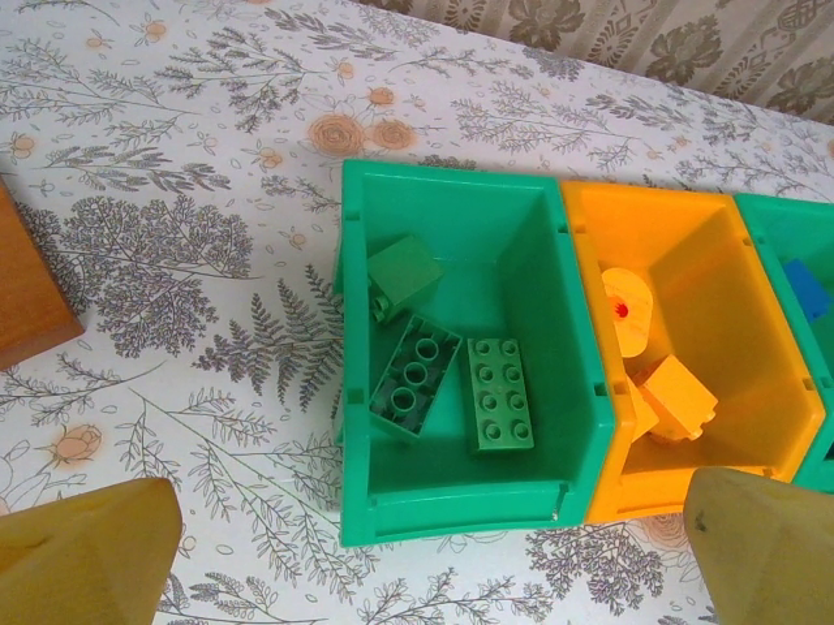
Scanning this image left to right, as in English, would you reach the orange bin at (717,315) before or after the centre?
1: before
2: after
2
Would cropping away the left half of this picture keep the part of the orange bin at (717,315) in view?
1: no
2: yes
2
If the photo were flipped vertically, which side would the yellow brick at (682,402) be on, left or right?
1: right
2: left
1
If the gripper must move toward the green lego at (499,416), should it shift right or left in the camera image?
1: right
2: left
1
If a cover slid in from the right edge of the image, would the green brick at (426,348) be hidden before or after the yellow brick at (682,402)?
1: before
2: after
2
